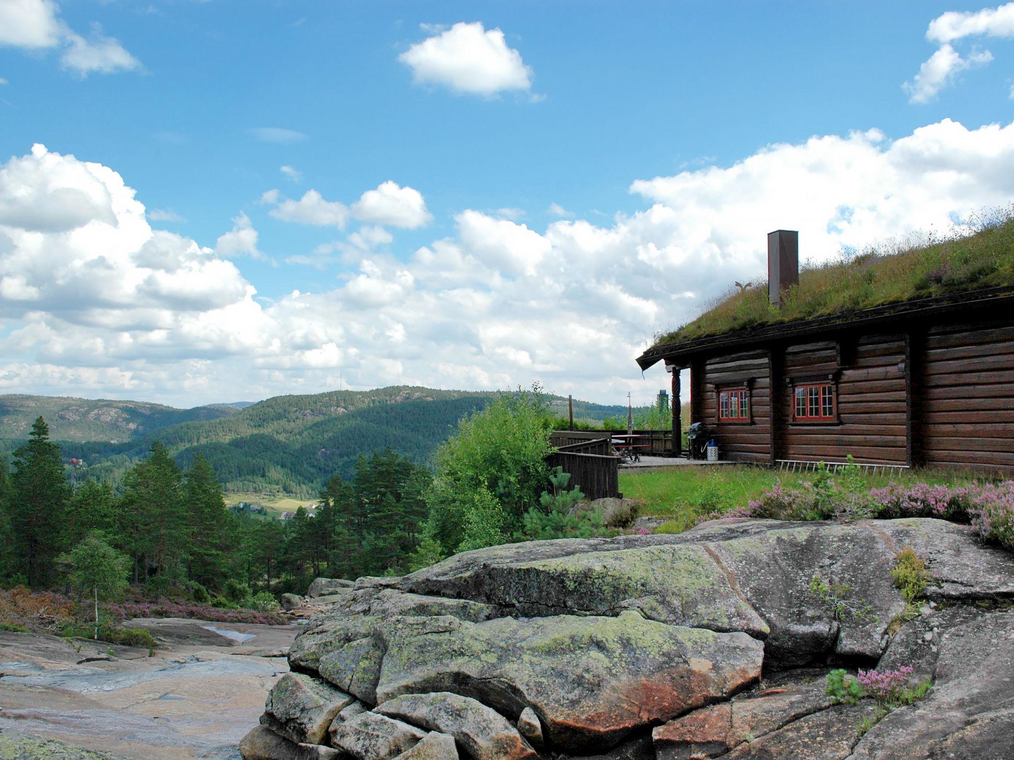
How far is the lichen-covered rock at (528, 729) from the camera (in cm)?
590.6
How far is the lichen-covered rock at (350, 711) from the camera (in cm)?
703.5
